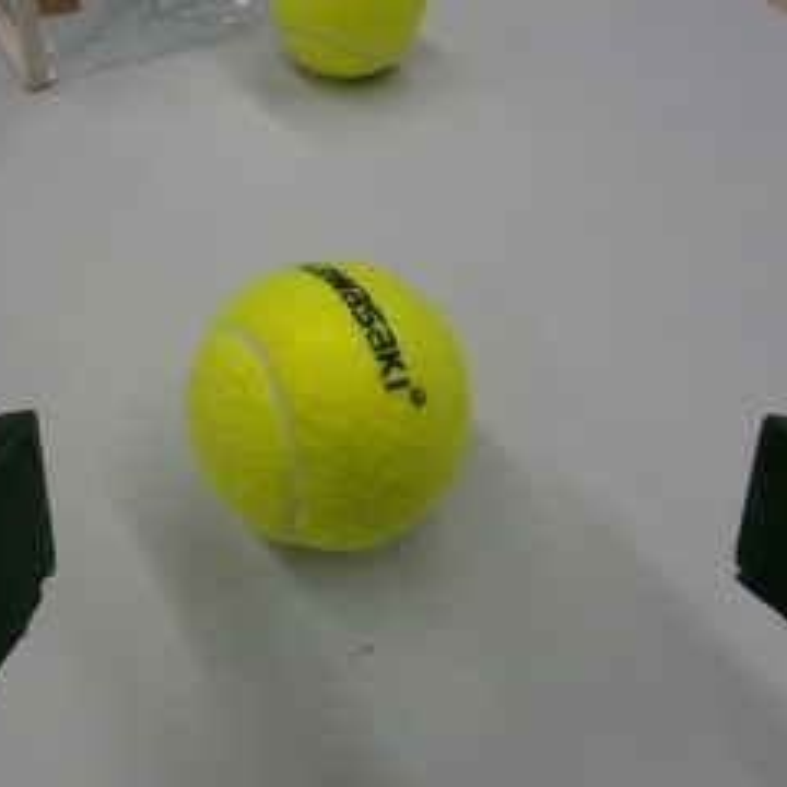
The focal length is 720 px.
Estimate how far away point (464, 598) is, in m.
0.18
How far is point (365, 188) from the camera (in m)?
0.27
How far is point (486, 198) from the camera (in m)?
0.27
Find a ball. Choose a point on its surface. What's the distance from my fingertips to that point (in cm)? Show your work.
Where the fingertips would meet: at (389, 434), depth ~ 11.2 cm
Ball: at (329, 404), depth ~ 13.7 cm
Ahead = object depth - fingertip depth = 13.7 - 11.2 = 2.5 cm
Right of the fingertips ~ -1.0 cm
Down from the fingertips ~ -0.4 cm
Distance = sqrt(ahead**2 + right**2 + down**2) = sqrt(2.5**2 + (-1.0)**2 + (-0.4)**2) = 2.7 cm
